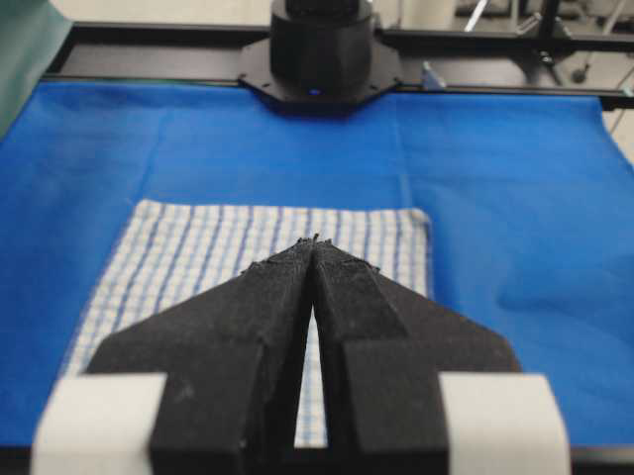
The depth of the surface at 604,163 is 60.2 centimeters.
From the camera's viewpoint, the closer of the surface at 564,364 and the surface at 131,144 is the surface at 564,364.
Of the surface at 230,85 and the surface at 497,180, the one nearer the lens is the surface at 497,180.
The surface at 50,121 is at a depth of 62.1 centimeters.
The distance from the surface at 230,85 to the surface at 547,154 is 32.9 centimeters.
